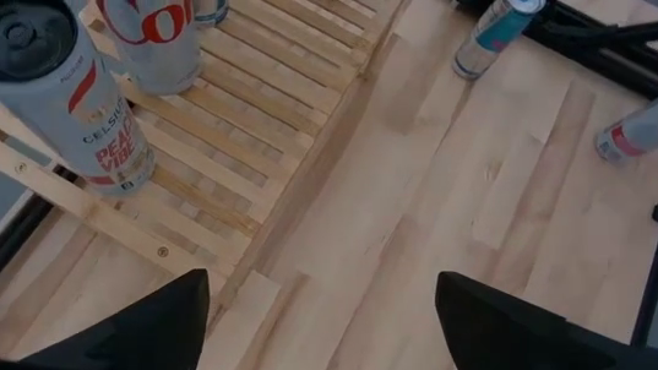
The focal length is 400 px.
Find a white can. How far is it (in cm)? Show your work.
Pixel: (652, 128)
Edge pixels: (637, 111), (657, 147)
Span in the image = sqrt((657 - 637)**2 + (147 - 111)**2) = 41 px
Physical span ~ 5.5 cm
Distance = focal length * physical span / span in the image = 400 * 5.5 / 41 = 53.7 cm
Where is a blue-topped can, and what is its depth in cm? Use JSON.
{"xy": [507, 17], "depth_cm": 48.4}
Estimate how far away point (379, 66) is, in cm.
58.7
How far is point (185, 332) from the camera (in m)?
0.09
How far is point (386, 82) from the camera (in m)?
0.58
